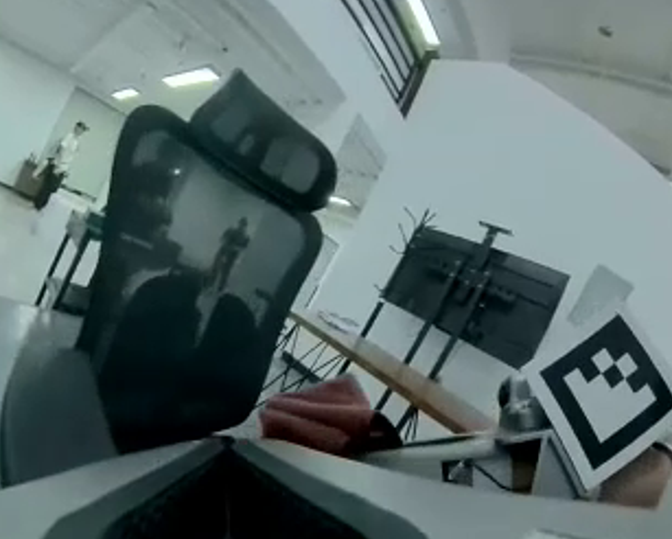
What distance is there between the surface at (75, 303) and the surface at (410, 347)? No need to be exact.
Answer:
2.3 meters
Tell me the distance from the viewpoint to the surface at (163, 121). No need to be exact.
Answer:
0.5 meters
Give the 3D distance separating the surface at (180, 14) and the surface at (163, 121). No need to be exact.
Answer:
3.0 meters
What is the depth value of the surface at (9, 325)? No need to be exact.
Answer:
1.0 meters
Which is nearer to us in this shot, the surface at (180, 14) or the surface at (75, 303)?
Answer:
The surface at (75, 303)
